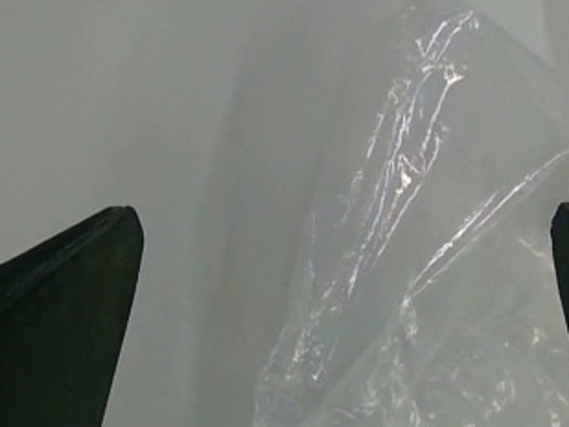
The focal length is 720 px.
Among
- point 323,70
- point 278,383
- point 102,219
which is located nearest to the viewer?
point 102,219

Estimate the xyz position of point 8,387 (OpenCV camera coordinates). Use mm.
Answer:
(-36, 22, 99)

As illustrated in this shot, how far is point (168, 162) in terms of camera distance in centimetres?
44.5

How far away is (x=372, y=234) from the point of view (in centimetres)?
43.2

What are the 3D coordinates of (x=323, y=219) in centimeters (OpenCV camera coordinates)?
(2.4, 0.3, 43.7)

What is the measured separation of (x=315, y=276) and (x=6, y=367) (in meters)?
0.334

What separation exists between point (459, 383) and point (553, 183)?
0.465 feet

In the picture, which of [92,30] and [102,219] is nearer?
[102,219]

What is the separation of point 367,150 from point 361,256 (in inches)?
2.74

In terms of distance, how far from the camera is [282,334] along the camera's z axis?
41.7 centimetres

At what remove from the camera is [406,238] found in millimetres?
436

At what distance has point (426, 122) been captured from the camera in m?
0.459

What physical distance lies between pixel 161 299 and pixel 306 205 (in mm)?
100

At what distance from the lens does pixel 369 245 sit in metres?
0.430

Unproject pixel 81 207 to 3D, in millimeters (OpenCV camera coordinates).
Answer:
(-119, -5, 435)

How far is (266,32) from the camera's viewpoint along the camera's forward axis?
476 mm

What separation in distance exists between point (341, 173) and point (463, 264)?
0.092m

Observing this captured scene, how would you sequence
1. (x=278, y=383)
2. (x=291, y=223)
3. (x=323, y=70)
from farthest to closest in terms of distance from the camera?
(x=323, y=70)
(x=291, y=223)
(x=278, y=383)

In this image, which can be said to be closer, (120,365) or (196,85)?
(120,365)

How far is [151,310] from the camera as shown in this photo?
0.418 metres

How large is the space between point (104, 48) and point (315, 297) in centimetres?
21.0

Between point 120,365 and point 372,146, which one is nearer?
point 120,365

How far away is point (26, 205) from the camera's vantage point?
43.4 centimetres
